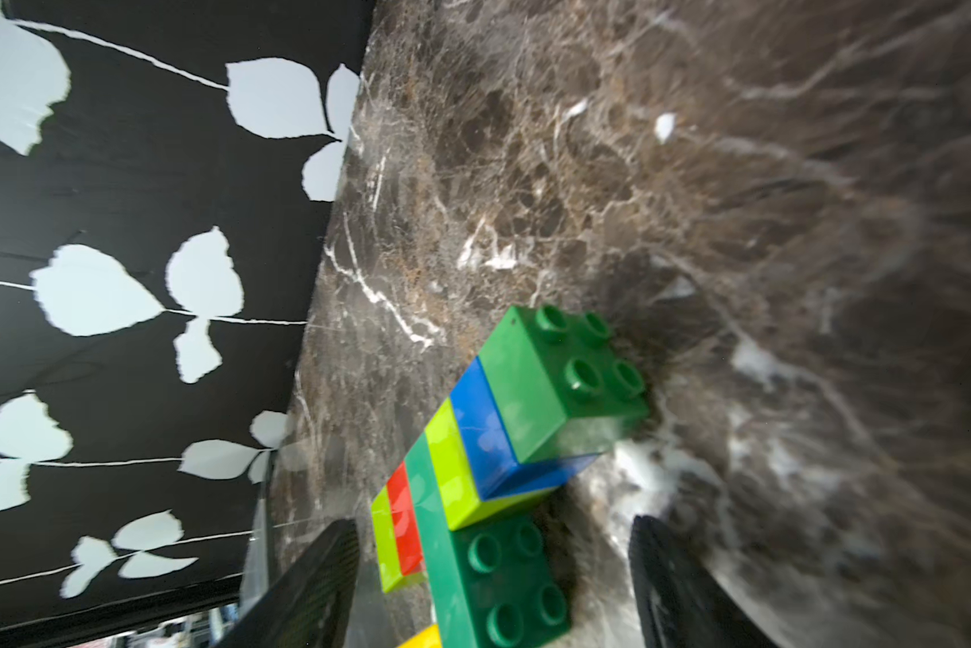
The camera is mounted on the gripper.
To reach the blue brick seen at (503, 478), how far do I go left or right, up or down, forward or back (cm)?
0.3 cm right, 1.0 cm up and 0.7 cm forward in the gripper frame.
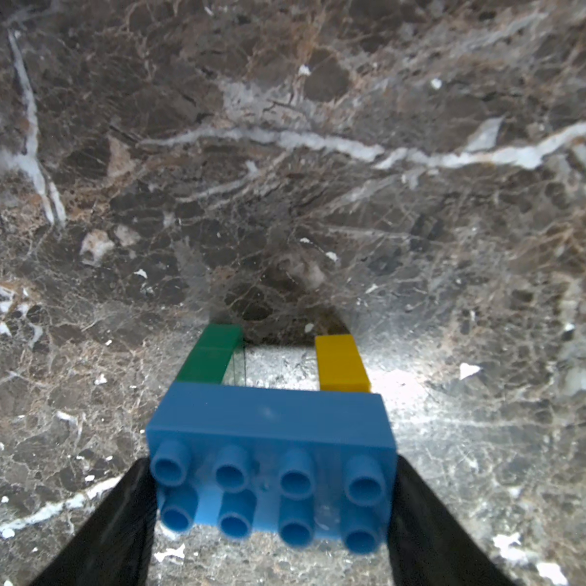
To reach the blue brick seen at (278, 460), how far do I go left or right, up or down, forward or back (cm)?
0.4 cm right, 1.5 cm up and 0.8 cm back in the gripper frame.
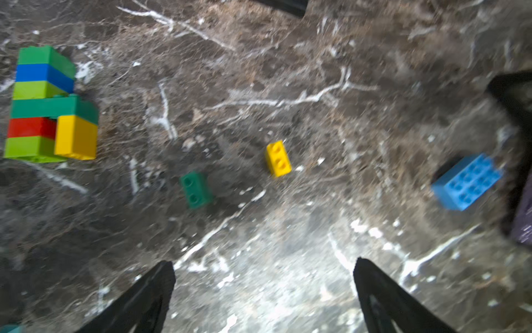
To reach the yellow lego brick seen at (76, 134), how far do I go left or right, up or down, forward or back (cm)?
19.4 cm left, 2.3 cm up and 12.4 cm forward in the gripper frame.
